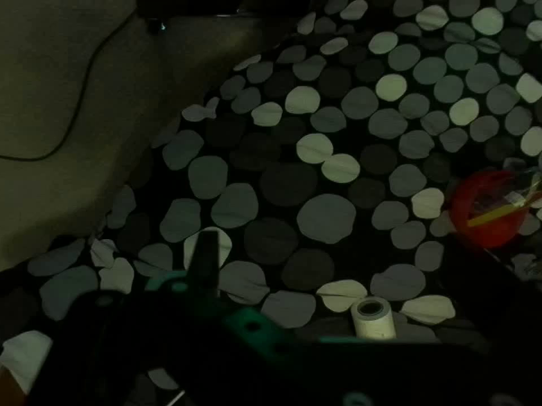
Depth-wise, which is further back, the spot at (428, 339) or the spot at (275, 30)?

spot at (275, 30)

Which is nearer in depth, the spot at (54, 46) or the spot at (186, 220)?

spot at (186, 220)

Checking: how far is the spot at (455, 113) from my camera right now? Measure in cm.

62.8

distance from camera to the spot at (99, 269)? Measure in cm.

73.9

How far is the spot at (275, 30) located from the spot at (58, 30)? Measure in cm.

62.9

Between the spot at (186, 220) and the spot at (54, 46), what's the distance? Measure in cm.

84.3

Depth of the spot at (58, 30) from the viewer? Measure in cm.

116.2

